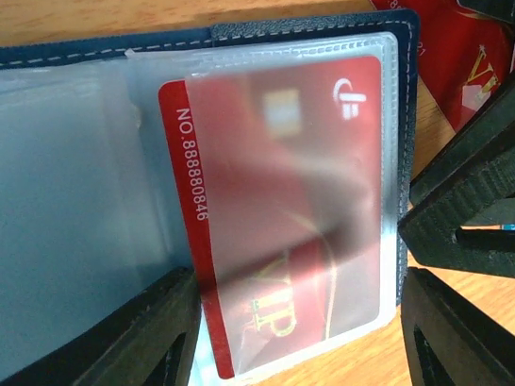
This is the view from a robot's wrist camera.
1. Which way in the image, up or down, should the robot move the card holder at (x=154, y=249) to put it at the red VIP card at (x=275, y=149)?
up
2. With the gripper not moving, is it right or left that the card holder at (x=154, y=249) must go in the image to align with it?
right
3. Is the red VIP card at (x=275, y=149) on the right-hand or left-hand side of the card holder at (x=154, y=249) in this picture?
right
